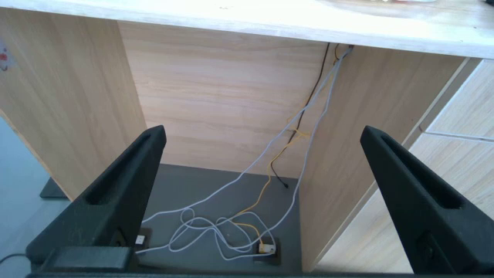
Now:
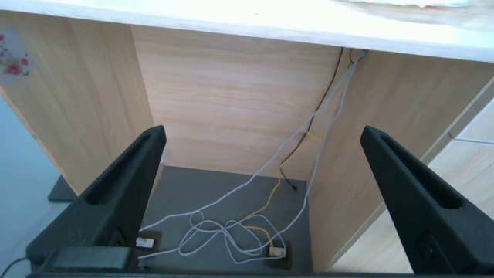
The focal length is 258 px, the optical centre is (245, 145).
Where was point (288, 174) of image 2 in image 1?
[279, 172]
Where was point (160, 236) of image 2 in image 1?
[150, 233]
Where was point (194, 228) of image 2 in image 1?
[185, 225]
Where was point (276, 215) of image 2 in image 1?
[266, 212]
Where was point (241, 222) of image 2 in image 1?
[231, 219]
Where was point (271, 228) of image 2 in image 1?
[261, 226]
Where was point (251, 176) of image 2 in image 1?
[240, 173]
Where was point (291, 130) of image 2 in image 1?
[281, 127]
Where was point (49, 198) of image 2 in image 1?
[41, 196]
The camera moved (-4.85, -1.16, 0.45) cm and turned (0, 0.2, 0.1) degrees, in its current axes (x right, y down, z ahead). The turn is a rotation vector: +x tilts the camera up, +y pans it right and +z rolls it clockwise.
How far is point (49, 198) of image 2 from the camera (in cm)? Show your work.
In image 1: (41, 196)
Lens distortion: small
With the camera's turn undone = (41, 196) rotated by (0, -0.2, -0.1) degrees = (40, 196)
Shift in x = 40 - 49 = -9 px, too small to triangulate
Depth ≈ 123.9 cm
